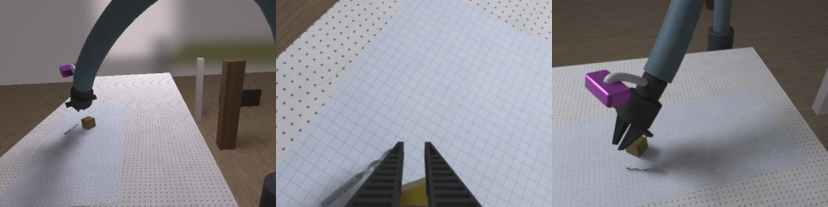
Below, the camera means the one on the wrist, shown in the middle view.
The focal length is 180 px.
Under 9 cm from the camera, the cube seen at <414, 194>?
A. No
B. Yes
A.
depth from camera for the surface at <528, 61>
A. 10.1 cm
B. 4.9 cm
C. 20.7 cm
C.
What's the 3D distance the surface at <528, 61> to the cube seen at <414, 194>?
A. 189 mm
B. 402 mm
A.
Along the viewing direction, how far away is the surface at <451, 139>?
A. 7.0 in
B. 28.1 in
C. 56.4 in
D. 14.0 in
A.
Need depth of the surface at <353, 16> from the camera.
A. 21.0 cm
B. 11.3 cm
A.
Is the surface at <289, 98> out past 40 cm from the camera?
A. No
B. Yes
A.
